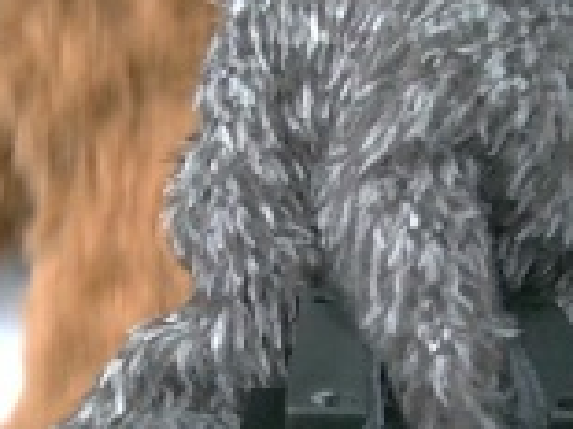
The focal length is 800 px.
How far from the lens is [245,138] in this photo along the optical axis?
0.103 meters

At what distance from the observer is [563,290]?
3.82 inches

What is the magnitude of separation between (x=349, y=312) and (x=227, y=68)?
39 mm

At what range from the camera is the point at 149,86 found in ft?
0.658

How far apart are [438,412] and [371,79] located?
40 mm

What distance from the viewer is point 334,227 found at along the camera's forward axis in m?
0.094

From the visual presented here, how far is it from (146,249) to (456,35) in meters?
0.112

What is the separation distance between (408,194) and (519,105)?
0.054ft

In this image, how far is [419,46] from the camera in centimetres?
9.4

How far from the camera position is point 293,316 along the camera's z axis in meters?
0.097

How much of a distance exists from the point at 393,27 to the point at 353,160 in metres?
0.017

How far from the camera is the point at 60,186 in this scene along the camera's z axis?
198 millimetres

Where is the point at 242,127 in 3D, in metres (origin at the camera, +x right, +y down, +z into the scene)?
(-0.005, -0.011, 0.104)

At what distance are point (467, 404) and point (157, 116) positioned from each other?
137 millimetres

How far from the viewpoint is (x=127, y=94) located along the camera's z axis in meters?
0.201

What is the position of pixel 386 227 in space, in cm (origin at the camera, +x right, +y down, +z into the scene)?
(1.1, 0.2, 8.8)

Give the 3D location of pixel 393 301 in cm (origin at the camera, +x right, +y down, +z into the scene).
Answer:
(1.2, 0.9, 8.5)

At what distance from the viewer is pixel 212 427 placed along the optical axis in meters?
0.095
